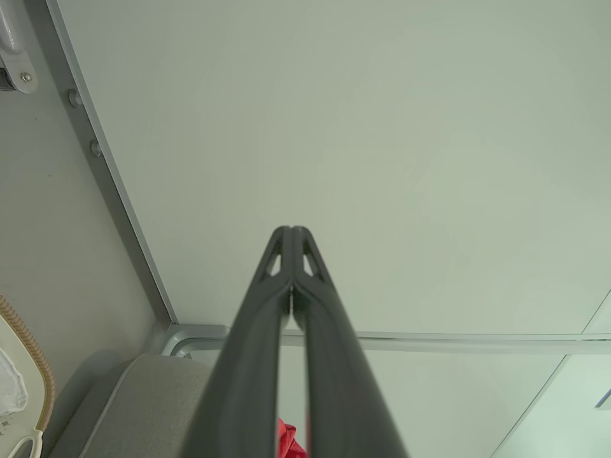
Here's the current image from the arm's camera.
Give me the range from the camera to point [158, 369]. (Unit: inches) Roughly 26 in from the viewpoint.
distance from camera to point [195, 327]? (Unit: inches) It's about 35 in away.
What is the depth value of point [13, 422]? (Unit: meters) Estimated at 0.36 m.
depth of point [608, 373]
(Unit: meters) The depth is 0.98 m.
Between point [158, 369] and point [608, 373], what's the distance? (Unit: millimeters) roughly 1318 mm
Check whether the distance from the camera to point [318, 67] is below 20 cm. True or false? false
